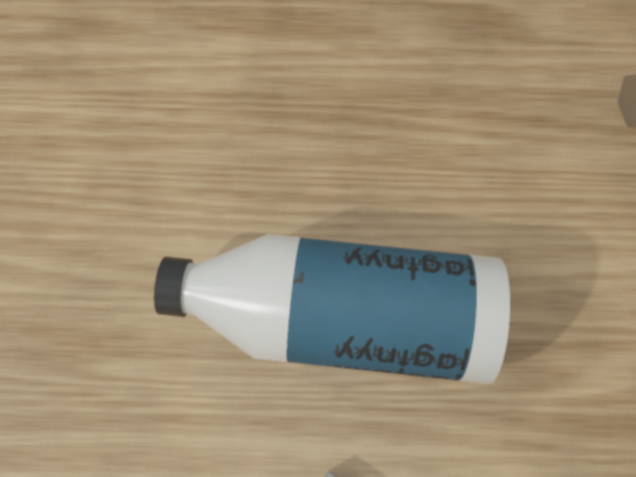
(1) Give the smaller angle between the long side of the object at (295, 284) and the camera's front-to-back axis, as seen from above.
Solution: 85 deg.
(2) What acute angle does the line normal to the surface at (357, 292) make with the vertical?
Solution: 3 deg.
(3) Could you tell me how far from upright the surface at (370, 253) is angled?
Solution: 48 deg.
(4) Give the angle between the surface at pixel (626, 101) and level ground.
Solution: 90 deg.
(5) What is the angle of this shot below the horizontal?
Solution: 71 deg.
